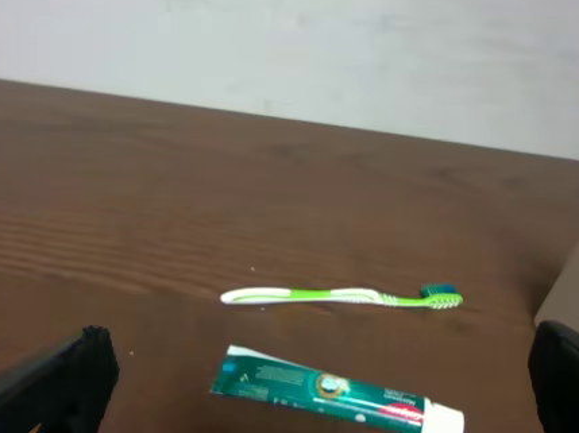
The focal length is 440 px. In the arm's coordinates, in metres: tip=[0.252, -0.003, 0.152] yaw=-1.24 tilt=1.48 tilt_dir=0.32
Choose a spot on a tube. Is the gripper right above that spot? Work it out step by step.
Tube: at (259, 378)
Where the gripper would land: below the image
Gap right in the image: about -0.007 m
Gap up in the image: about 0.100 m
Image right, in the arm's axes = (cos(yaw), sin(yaw)) = (cos(-1.24), sin(-1.24)) = (0.325, -0.946)
Image up, in the arm's axes = (-sin(yaw), cos(yaw)) = (0.946, 0.325)
Move = gap right * image right + gap up * image up = -0.007 * (0.325, -0.946) + 0.100 * (0.946, 0.325) = (0.092, 0.039) m
Goal = tip + move = (0.252, -0.003) + (0.092, 0.039) = (0.344, 0.036) m
Distance to move = sqrt(0.092^2 + 0.039^2) = 0.100 m
Lined up (within 0.02 m)? 0.100 >= 0.02, so no
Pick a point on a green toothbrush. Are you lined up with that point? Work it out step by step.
Green toothbrush: at (439, 296)
Where the gripper would land: below the image
Gap right in the image: about 0.127 m
Gap up in the image: about 0.191 m
Image right, in the arm's axes = (cos(yaw), sin(yaw)) = (cos(-1.24), sin(-1.24)) = (0.325, -0.946)
Image up, in the arm's axes = (-sin(yaw), cos(yaw)) = (0.946, 0.325)
Move = gap right * image right + gap up * image up = 0.127 * (0.325, -0.946) + 0.191 * (0.946, 0.325) = (0.222, -0.058) m
Goal = tip + move = (0.252, -0.003) + (0.222, -0.058) = (0.474, -0.061) m
Distance to move = sqrt(0.222^2 + (-0.058)^2) = 0.229 m
Lined up (within 0.02 m)? 0.229 >= 0.02, so no
